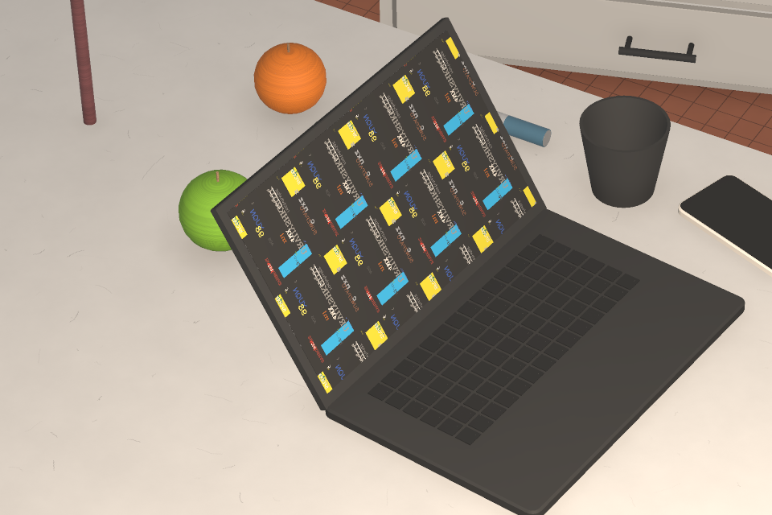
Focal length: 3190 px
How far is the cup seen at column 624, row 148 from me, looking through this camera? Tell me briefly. Around 9.9 feet.
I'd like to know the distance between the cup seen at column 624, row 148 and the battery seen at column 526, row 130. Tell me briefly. Just about 0.3 feet.
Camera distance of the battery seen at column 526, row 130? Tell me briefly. It's about 10.1 feet away.
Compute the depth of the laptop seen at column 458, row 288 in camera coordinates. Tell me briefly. Close to 9.5 feet.
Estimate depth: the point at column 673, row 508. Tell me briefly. I'd estimate 8.9 feet.
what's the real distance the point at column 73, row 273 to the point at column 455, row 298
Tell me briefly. Roughly 1.2 feet.
